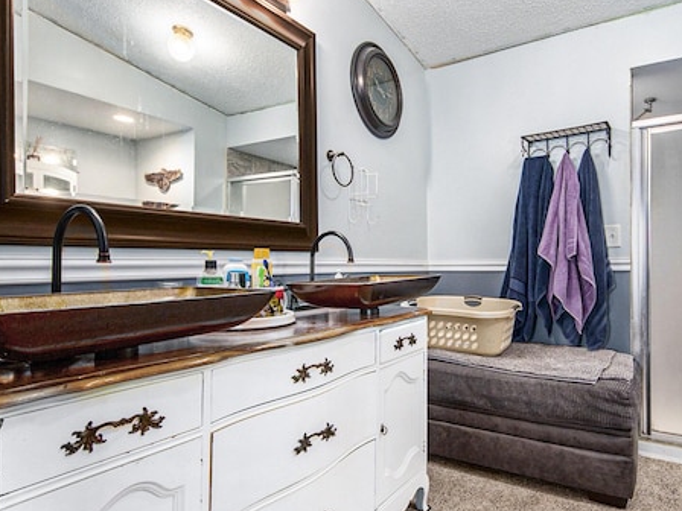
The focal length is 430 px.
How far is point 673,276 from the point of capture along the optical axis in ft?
6.78

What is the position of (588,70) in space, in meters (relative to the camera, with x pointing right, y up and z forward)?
(1.43, 1.07, 2.29)

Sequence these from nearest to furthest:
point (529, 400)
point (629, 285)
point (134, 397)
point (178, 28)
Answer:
point (134, 397) → point (178, 28) → point (529, 400) → point (629, 285)

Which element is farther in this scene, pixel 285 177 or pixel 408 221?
pixel 408 221

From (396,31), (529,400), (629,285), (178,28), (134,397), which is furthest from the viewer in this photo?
(396,31)

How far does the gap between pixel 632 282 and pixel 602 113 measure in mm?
964

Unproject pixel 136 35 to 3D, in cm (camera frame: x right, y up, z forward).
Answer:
(-59, 64, 135)

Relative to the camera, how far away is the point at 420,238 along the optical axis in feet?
9.22

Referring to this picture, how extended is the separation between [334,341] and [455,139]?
2092 millimetres

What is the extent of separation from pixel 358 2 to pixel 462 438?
7.39 feet

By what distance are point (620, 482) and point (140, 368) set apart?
176 centimetres

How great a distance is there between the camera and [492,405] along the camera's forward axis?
184 cm

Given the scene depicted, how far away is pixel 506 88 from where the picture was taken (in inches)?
102

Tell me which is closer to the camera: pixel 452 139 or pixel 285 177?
pixel 285 177

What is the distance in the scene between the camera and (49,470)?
69 cm

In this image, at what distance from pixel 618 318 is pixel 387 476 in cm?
161

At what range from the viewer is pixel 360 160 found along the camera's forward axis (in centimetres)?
223

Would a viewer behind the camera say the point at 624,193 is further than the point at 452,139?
No

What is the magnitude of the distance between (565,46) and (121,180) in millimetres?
2444

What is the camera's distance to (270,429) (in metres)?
0.99

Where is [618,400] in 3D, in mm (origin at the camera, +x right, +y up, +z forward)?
(1090, -570, 1542)

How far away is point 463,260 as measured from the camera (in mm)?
2770

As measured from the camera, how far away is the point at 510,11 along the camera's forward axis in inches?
89.1
